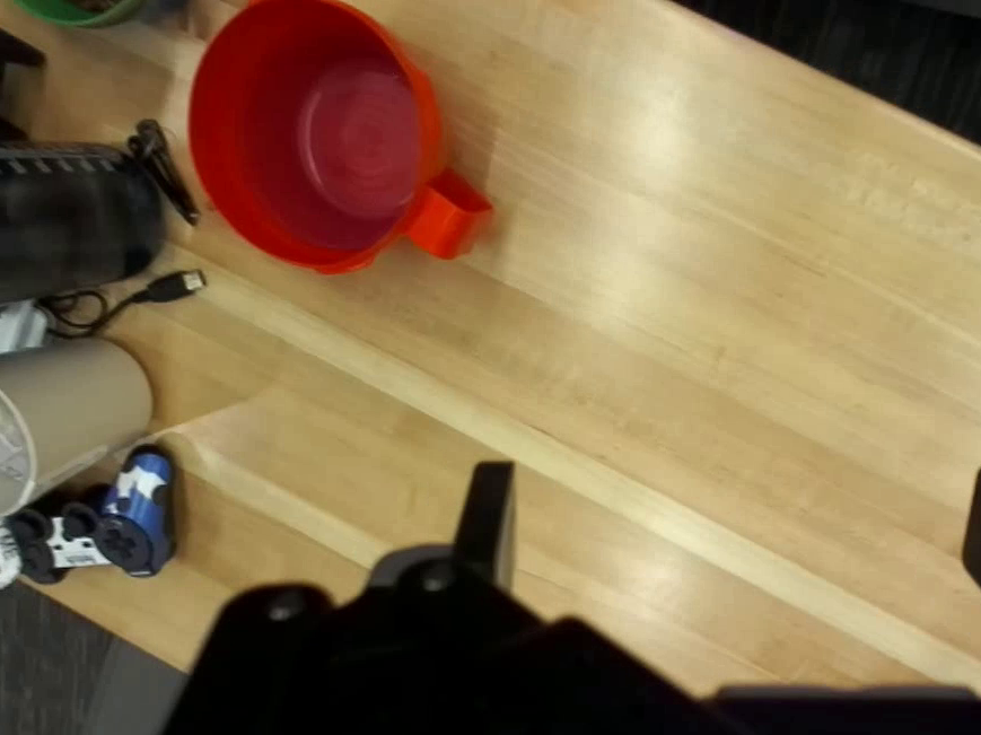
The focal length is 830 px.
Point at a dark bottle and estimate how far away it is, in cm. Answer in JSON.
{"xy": [5, 226], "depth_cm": 43.8}
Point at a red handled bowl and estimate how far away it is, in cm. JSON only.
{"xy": [342, 147], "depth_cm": 50.9}
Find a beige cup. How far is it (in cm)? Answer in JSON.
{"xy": [37, 418], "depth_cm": 49.8}
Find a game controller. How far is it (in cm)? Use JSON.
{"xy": [117, 525], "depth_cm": 59.6}
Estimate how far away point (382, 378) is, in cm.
55.6
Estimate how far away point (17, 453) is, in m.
0.570
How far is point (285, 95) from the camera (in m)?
0.490
